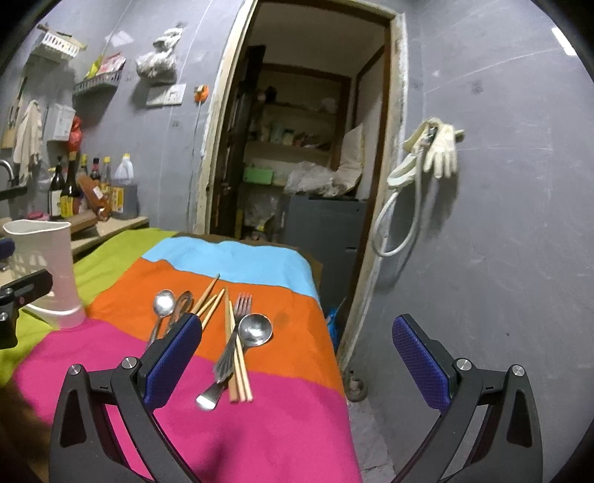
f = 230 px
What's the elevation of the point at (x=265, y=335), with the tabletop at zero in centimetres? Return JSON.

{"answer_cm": 0.0}

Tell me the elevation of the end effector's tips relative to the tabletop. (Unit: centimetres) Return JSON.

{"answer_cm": 11.6}

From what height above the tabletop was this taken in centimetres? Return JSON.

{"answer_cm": 18.8}

